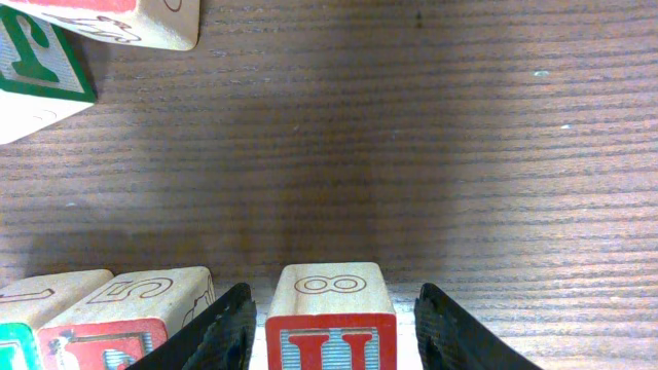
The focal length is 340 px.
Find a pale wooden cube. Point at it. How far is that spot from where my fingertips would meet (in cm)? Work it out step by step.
Where the fingertips would meet: at (327, 303), depth ≈ 9.5 cm
Pale wooden cube: at (330, 325), depth ≈ 7.4 cm
Ahead = object depth − fingertip depth = 7.4 − 9.5 = -2.1 cm
Right of the fingertips ≈ 0.1 cm
Down from the fingertips ≈ -0.2 cm
Straight-line distance = √(ahead² + right² + down²) = √((-2.1)² + 0.1² + (-0.2)²) = 2.1 cm
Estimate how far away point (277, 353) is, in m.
0.075
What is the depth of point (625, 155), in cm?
10.0
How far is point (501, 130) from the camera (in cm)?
9.8
